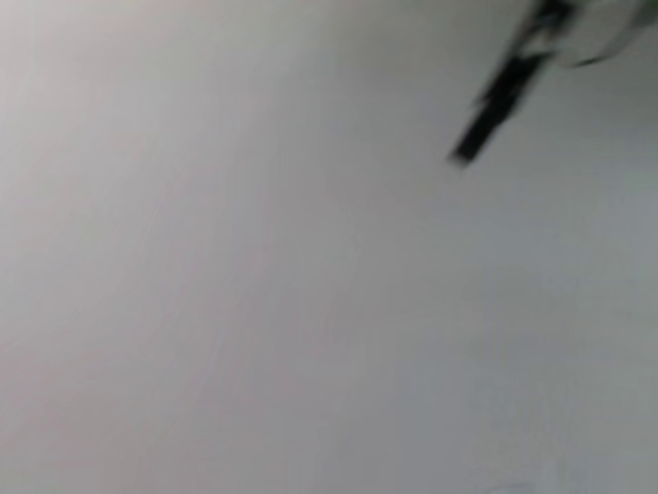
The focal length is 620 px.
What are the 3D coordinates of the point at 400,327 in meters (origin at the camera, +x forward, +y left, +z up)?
(0.413, -0.052, -0.052)

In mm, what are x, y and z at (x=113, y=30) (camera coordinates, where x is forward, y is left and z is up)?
(442, 146, 153)

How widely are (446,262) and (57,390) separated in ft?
0.87

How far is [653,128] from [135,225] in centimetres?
36.9

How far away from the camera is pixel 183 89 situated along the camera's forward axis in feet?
1.44

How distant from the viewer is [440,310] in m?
0.42

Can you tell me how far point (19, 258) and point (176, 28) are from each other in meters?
0.19

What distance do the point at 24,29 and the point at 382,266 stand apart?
0.30m

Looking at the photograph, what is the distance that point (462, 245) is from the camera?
429 mm

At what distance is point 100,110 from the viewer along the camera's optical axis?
1.418ft

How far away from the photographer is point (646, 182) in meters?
0.44

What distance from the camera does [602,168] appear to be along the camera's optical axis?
445 millimetres

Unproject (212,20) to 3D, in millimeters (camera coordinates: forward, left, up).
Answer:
(446, 78, 162)

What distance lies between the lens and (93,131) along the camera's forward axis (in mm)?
430

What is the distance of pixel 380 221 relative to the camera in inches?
16.90

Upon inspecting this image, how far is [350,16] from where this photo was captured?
458mm

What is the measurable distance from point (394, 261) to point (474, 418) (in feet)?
0.37

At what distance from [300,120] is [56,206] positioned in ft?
0.57
